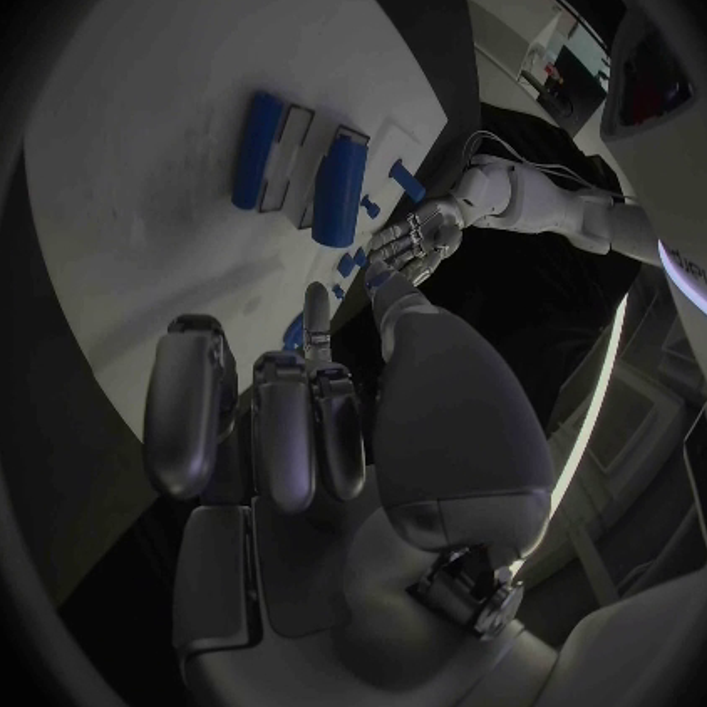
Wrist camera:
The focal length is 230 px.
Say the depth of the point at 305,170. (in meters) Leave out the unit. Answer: 0.118
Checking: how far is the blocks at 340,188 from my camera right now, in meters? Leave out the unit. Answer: 0.126
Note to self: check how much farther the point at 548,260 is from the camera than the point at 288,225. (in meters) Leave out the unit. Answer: 0.709
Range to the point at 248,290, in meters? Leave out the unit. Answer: 0.162
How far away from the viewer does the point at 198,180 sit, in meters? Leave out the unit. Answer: 0.081
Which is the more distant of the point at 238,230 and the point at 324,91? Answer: point at 238,230
